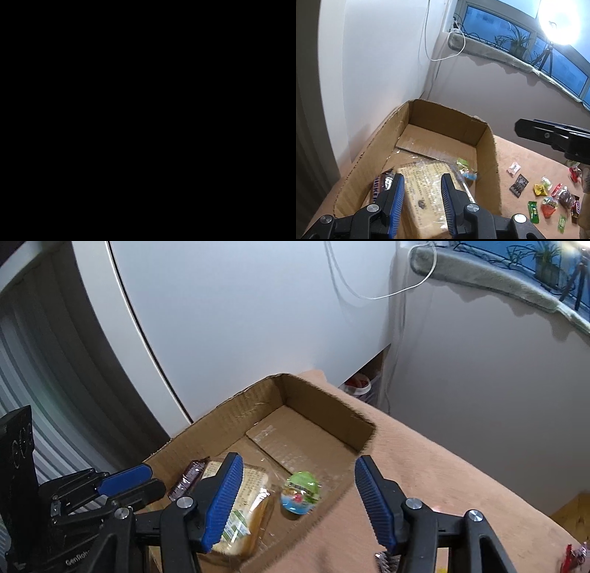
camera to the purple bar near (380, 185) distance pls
17.0 cm
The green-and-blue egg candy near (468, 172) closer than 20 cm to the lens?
no
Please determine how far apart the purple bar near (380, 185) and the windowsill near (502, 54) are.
71.9 cm
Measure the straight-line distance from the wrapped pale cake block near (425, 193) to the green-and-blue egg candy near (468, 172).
8.8 cm
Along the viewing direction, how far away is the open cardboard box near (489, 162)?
24.0 cm
